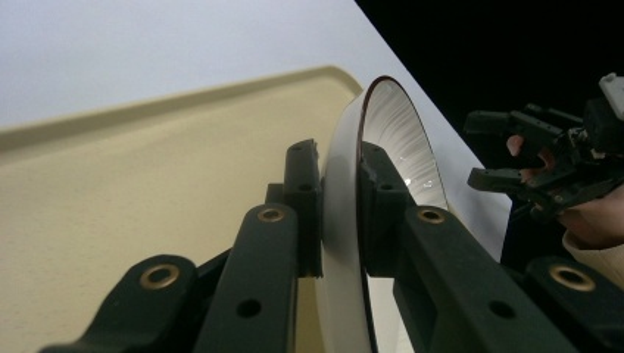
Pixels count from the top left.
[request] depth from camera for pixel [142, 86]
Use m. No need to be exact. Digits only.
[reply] 0.19
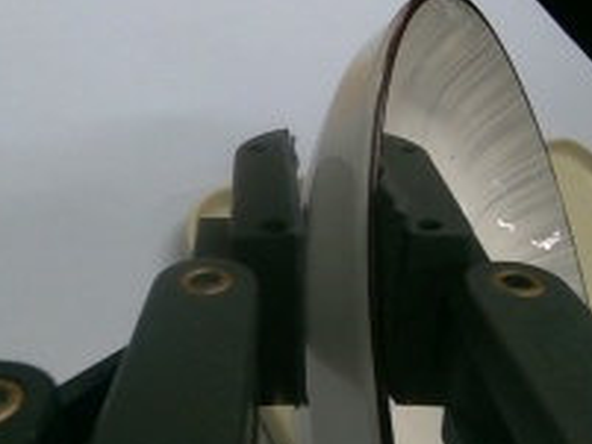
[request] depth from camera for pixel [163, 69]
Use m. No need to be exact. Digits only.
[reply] 0.34
